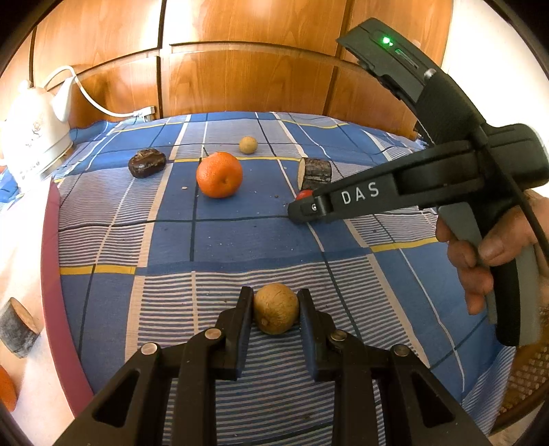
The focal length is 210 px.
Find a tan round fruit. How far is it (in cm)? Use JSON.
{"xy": [276, 308], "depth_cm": 9.9}
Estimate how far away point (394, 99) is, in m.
0.424
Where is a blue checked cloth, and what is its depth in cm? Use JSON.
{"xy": [240, 240], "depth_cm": 15.2}
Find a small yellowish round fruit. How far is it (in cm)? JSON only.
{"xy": [248, 145], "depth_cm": 24.1}
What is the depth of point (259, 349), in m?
0.100
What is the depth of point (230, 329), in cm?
7.7
